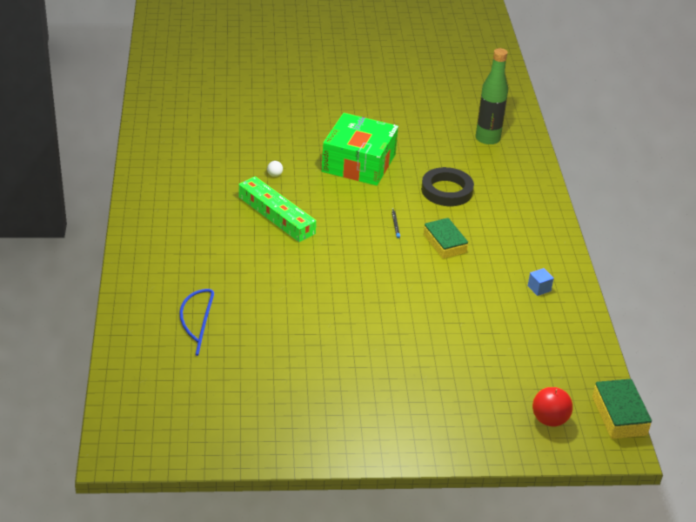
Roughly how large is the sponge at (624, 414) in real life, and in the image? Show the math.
True size ≈ 11.6 cm
Edge pixels: (609, 380), (634, 436)
Size in pixels = √((634 − 609)² + (436 − 380)²) = 61 px
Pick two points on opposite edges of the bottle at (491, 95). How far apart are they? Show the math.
True size ≈ 5.9 cm
Edge pixels: (481, 94), (506, 98)
Size in pixels = √((506 − 481)² + (98 − 94)²) = 25 px
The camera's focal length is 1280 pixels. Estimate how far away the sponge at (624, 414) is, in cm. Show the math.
Depth = focal length × true size / size in pixels = 1280 × 11.6 / 61 = 243.4 cm
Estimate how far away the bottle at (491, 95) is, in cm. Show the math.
Depth = focal length × true size / size in pixels = 1280 × 5.9 / 25 = 302.1 cm
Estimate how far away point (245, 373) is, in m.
2.37
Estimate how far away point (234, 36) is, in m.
3.33
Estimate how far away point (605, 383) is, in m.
2.35
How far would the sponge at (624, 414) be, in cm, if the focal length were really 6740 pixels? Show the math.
Depth = focal length × true size / size in pixels = 6740 × 11.6 / 61 = 1281.7 cm
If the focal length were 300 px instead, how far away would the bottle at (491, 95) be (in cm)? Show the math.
Depth = focal length × true size / size in pixels = 300 × 5.9 / 25 = 70.8 cm
